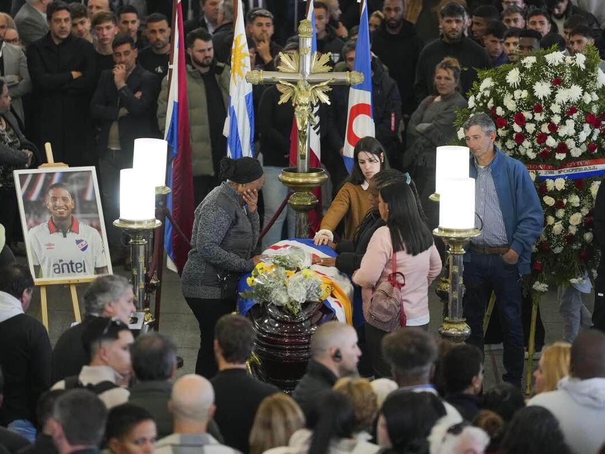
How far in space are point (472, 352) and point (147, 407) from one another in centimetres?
168

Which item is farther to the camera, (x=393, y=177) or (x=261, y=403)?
(x=393, y=177)

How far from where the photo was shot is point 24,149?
1968 cm

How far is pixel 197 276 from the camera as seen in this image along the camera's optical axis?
14.5 meters

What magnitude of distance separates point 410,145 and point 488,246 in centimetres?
565

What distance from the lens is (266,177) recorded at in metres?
20.8

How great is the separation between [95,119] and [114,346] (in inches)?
458

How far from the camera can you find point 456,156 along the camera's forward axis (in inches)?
535

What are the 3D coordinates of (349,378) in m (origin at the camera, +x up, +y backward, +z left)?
(-0.72, -10.19, -0.22)

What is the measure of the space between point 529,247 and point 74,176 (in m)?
3.74

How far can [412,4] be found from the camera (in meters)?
25.5

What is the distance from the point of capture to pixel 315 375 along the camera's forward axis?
10.3 m

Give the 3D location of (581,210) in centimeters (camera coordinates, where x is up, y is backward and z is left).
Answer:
(13, -1630, -214)

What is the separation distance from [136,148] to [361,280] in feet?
5.47

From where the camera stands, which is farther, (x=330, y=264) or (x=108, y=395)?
(x=330, y=264)

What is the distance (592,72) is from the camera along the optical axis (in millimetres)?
16318

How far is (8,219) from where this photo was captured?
814 inches

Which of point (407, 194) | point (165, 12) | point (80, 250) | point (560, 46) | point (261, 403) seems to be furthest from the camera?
point (165, 12)

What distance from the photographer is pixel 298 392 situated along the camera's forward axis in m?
10.3

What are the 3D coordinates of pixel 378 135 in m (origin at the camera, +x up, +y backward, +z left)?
(0.91, -21.33, -0.76)

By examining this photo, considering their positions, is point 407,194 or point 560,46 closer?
point 407,194

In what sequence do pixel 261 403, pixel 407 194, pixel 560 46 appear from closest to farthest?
pixel 261 403 < pixel 407 194 < pixel 560 46

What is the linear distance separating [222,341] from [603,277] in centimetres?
593
